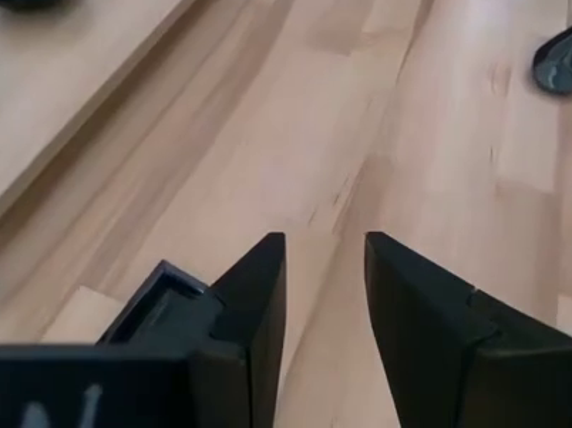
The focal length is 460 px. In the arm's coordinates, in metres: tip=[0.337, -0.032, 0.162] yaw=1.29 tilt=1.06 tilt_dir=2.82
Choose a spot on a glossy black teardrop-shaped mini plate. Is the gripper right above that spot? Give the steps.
Glossy black teardrop-shaped mini plate: at (565, 56)
Going straight down, the gripper lands at: (285, 424)
Error right in the picture ≈ 0.243 m
Error up in the picture ≈ 0.282 m
Picture right, in the arm's axes = (cos(yaw), sin(yaw)) = (cos(1.29), sin(1.29)) = (0.277, 0.961)
Picture up, in the arm's axes = (-sin(yaw), cos(yaw)) = (-0.961, 0.277)
Move = error right × picture right + error up × picture up = 0.243 × (0.277, 0.961) + 0.282 × (-0.961, 0.277) = (-0.204, 0.312) m
Target = tip + move = (0.337, -0.032) + (-0.204, 0.312) = (0.133, 0.280) m
Length of the move = √((-0.204)² + 0.312²) = 0.373 m
Lined up (within 0.02 m)? 0.373 ≥ 0.02, so no
